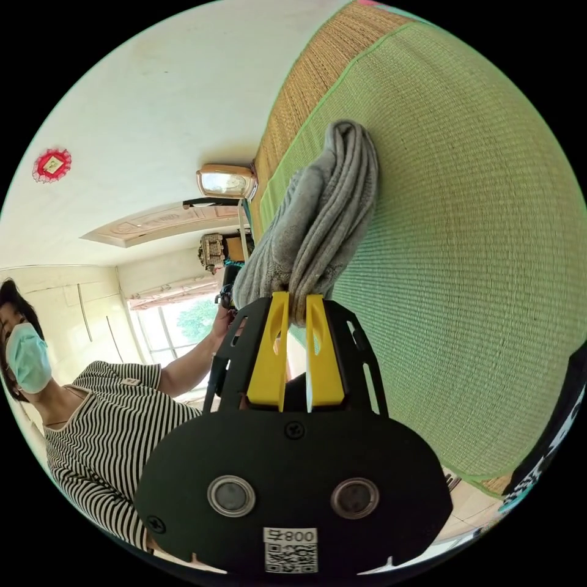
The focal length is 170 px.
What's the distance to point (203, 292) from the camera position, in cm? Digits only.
285.3
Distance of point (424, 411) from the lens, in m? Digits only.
0.180
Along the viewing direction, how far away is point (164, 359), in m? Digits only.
2.960
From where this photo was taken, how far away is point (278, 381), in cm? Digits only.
6.5
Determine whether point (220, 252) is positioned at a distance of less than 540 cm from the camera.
yes
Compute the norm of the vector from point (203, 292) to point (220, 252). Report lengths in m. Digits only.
1.042
